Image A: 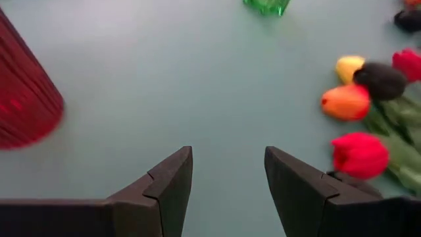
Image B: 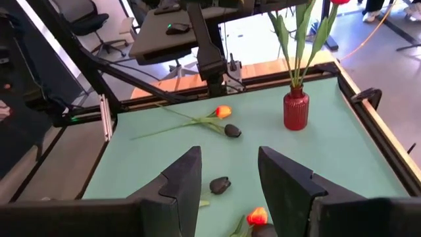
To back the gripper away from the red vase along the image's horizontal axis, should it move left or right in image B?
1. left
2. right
1
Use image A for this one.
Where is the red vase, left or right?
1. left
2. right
1
